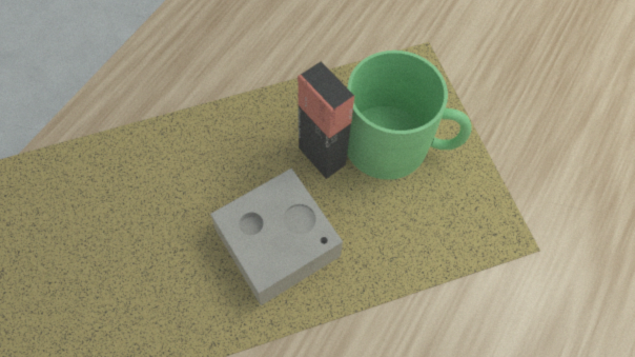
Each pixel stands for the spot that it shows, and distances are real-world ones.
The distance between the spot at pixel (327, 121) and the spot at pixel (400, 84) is 120 millimeters.
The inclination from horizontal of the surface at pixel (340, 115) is 90 deg.
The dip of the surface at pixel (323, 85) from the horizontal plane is 0 deg.
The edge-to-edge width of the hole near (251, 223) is 21 millimeters.
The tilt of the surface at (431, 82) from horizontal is 90 deg.
